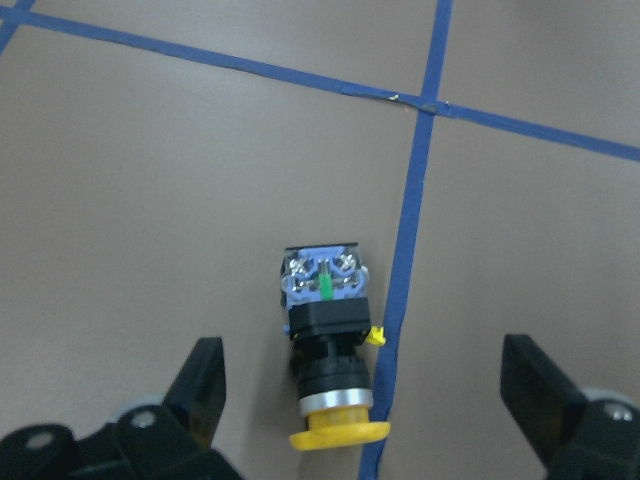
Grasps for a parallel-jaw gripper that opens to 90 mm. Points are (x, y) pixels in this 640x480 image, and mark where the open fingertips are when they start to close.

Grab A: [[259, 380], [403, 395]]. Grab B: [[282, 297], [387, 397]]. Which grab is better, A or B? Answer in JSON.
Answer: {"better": "A", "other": "finger_hits_object"}

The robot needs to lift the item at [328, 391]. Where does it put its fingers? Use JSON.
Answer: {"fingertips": [[261, 352], [403, 339]]}

